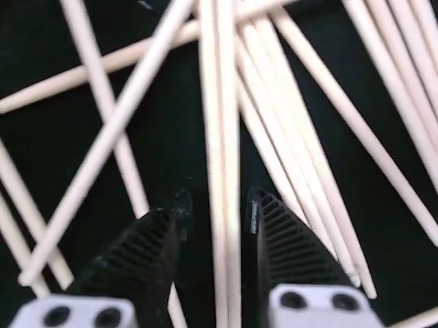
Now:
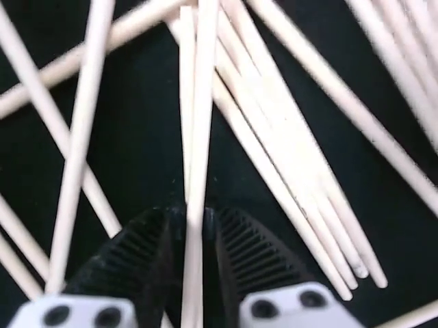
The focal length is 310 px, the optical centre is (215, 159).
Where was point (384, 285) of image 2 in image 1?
[374, 297]
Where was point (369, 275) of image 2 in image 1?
[361, 284]
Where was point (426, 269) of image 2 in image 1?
[410, 284]
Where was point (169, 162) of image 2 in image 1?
[188, 160]
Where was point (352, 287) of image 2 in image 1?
hidden
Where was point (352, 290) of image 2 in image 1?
hidden
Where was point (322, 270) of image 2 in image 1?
hidden
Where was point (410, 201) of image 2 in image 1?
[402, 218]
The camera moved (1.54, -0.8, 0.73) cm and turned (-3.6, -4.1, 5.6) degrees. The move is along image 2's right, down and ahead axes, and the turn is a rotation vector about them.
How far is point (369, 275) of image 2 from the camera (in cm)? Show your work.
Match in image 1: (361, 284)
Lens distortion: small
Without the rotation = (361, 284) rotated by (3.6, 4.1, -5.6) degrees = (396, 250)
Disparity in x = 396 - 369 = 27 px
Pixels from centre = 396 - 215 = 181 px
Depth = (focal length * move right - pixels from centre * move ahead) / disparity = (310 * 1.54 - 181 * 0.73) / 27 = (477.4 - 132.13) / 27 = 345.27 / 27 = 12.8 cm
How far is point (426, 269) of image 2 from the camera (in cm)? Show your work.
Match in image 1: (410, 284)
Lens distortion: small
Without the rotation = (410, 284) rotated by (3.6, 4.1, -5.6) degrees = (449, 246)
Disparity in x = 449 - 426 = 23 px
Pixels from centre = 449 - 215 = 234 px
Depth = (focal length * move right - pixels from centre * move ahead) / disparity = (310 * 1.54 - 234 * 0.73) / 23 = (477.4 - 170.82) / 23 = 306.58 / 23 = 13.3 cm
